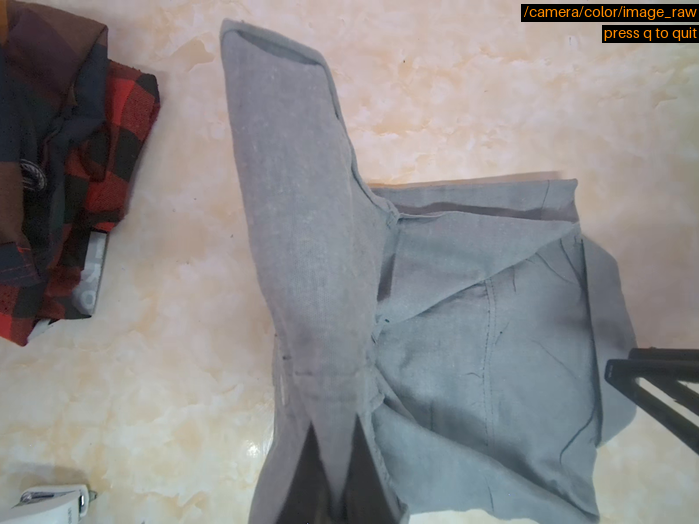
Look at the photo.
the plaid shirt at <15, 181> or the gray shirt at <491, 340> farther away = gray shirt
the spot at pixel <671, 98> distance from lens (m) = 0.305
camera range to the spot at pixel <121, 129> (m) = 0.250
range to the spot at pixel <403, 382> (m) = 0.253
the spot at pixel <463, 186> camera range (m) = 0.278
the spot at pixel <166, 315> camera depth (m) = 0.260
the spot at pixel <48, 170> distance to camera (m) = 0.209
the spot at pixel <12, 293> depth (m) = 0.214
